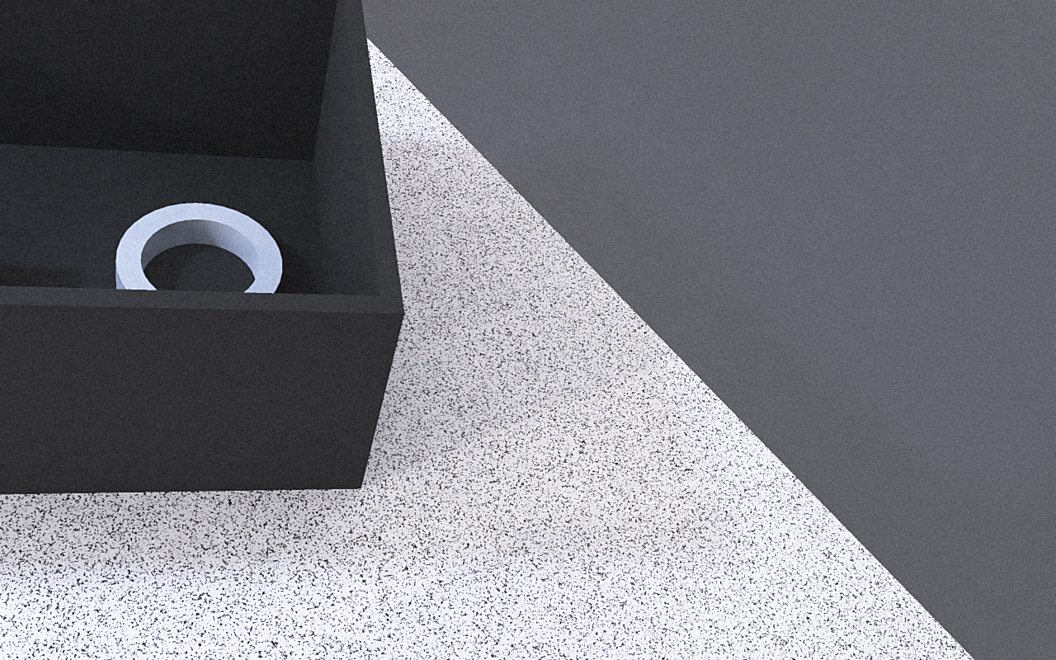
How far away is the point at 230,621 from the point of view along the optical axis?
73.3 cm

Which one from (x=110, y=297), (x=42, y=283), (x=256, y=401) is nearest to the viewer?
(x=110, y=297)

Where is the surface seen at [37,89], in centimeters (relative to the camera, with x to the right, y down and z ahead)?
(-33.4, -16.4, 88.6)

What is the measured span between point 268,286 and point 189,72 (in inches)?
6.50

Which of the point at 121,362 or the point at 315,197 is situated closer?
the point at 121,362

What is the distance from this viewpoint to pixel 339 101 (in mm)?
850

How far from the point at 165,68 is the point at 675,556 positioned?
1.555 ft

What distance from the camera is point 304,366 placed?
70.4cm

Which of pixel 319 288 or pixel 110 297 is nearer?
pixel 110 297

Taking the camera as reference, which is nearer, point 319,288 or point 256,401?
point 256,401

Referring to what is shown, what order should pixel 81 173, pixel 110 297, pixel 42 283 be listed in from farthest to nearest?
1. pixel 81 173
2. pixel 42 283
3. pixel 110 297

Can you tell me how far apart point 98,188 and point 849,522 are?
3.863ft

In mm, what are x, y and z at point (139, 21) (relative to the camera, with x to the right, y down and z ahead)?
(-256, -203, 857)

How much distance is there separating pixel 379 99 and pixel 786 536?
471 millimetres

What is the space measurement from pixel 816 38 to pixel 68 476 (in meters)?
2.03

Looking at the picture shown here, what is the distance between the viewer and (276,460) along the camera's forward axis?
769 mm

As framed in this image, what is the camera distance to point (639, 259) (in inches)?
78.39

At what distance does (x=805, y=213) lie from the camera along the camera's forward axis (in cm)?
215.3

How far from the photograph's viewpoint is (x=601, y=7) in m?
2.39

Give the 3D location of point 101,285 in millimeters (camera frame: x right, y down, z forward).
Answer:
(-281, -29, 858)

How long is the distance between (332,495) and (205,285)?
0.18 metres

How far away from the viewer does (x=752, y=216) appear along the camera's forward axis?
211.6 centimetres

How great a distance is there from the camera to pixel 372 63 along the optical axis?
1.07 m
